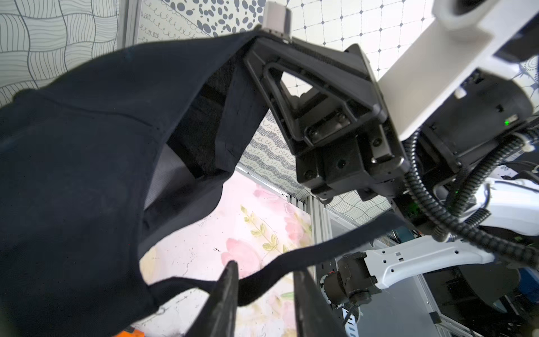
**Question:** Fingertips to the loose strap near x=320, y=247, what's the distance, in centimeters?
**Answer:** Estimated at 3.0cm.

